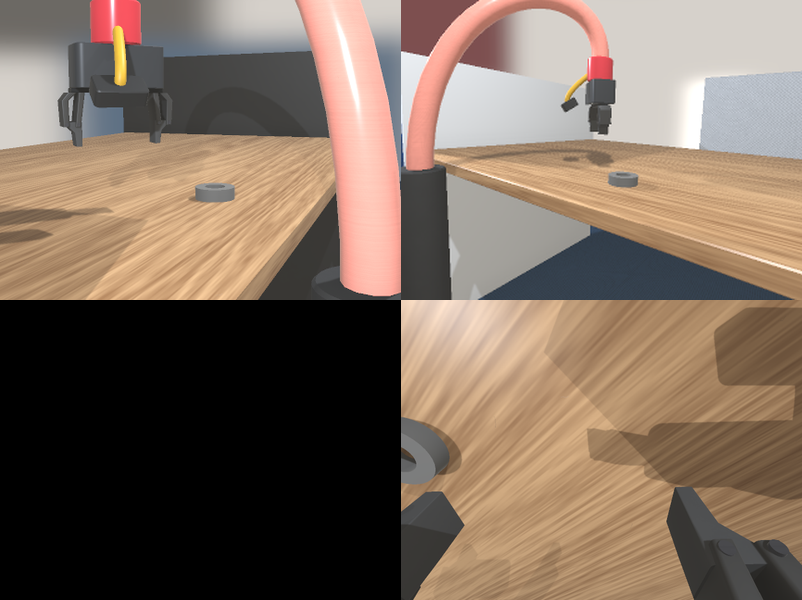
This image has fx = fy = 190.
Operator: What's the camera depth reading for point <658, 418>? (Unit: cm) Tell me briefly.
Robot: I'd say 16.7 cm.
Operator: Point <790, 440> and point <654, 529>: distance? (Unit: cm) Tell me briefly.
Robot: It comes to 17.9 cm.
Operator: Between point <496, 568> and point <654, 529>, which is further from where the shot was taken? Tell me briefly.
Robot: Point <496, 568> is further.
